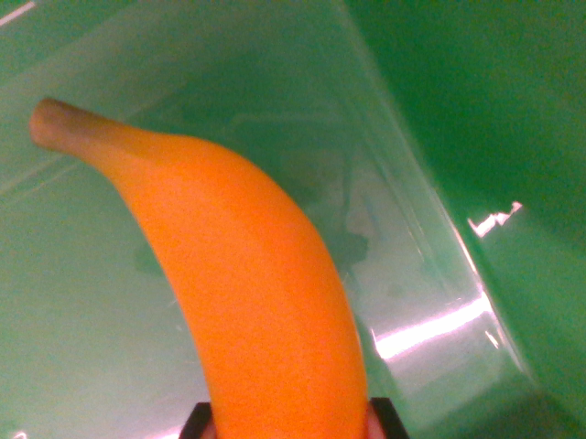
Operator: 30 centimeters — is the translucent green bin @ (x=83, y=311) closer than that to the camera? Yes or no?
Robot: yes
